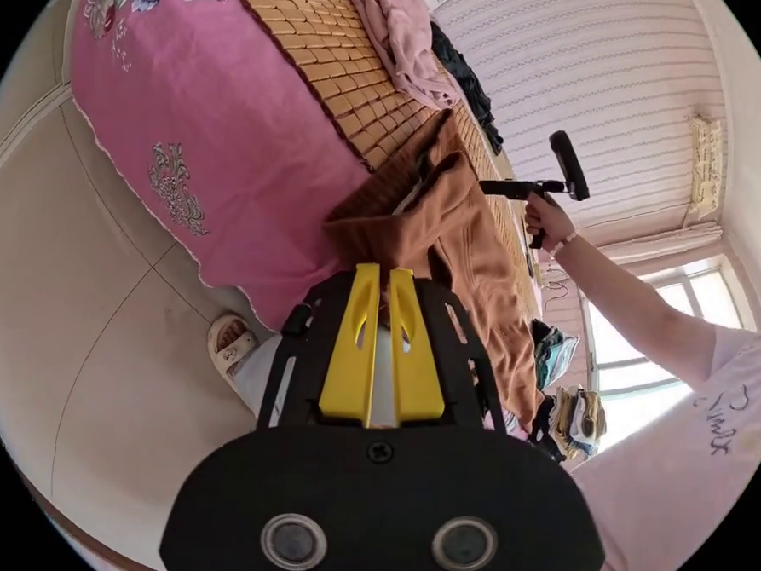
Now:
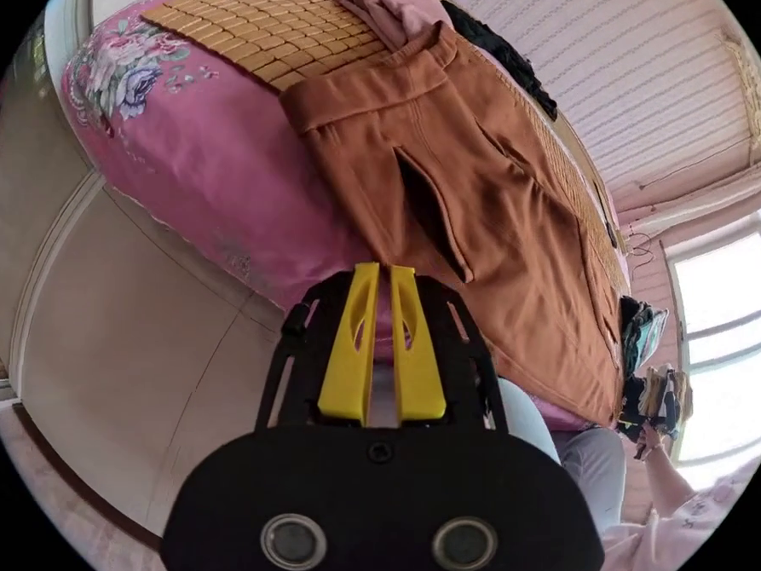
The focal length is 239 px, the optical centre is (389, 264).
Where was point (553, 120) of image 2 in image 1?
[496, 154]
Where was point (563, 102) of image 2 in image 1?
[510, 145]
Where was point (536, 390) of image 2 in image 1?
hidden
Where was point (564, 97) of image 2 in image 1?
[512, 140]
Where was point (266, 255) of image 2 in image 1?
[205, 163]
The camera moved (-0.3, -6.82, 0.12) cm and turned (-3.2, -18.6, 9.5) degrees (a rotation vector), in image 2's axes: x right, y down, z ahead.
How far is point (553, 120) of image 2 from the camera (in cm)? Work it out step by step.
Match in image 1: (496, 154)
Lens distortion: too large to triangulate
Estimated depth ~ 96.6 cm
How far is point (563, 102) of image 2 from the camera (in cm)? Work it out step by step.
Match in image 1: (510, 145)
Lens distortion: too large to triangulate
Estimated depth ~ 138.5 cm
